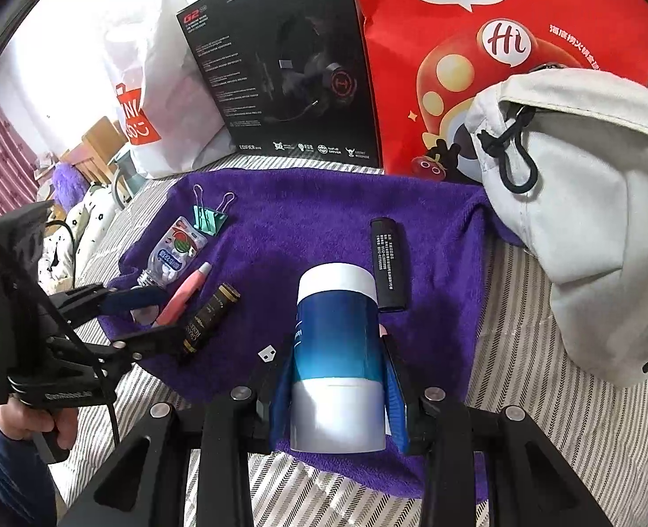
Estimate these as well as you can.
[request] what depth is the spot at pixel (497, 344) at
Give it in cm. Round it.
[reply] 15cm
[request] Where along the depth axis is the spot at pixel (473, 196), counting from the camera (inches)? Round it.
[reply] 7in
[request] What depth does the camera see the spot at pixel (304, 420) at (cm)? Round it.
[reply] 8cm
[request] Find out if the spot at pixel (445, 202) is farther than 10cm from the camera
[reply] Yes
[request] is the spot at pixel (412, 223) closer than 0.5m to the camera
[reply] Yes
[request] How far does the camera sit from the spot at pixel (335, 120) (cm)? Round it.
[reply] 25cm
